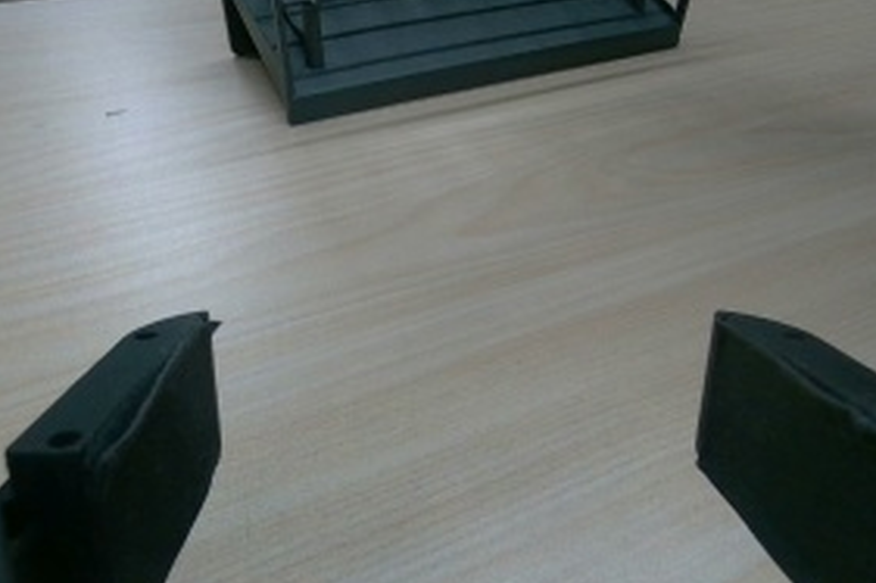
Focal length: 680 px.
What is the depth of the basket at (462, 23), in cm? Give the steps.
Actual size ≈ 24.1 cm
Edges: (229, 26), (681, 26)
Apparent size = 681 - 229 = 452 px
Distance from the camera = focal length × actual size / apparent size = 680 × 24.1 / 452 = 36.3 cm
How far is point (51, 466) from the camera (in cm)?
6.4
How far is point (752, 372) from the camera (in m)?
0.088
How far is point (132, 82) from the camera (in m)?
0.333
